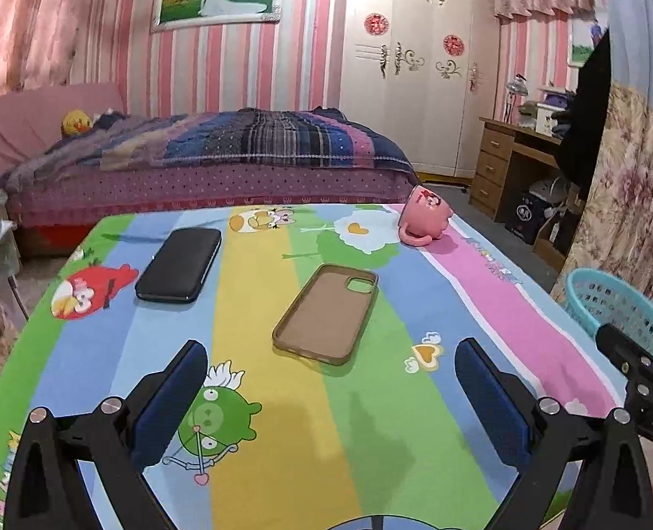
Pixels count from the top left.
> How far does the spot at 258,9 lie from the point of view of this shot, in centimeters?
207.2
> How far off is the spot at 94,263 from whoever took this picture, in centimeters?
34.9
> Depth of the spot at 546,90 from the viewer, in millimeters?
1505
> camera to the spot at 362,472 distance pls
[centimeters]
17.2
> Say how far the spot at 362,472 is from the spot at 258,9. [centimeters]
327.7
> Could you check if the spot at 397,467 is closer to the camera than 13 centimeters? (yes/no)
No
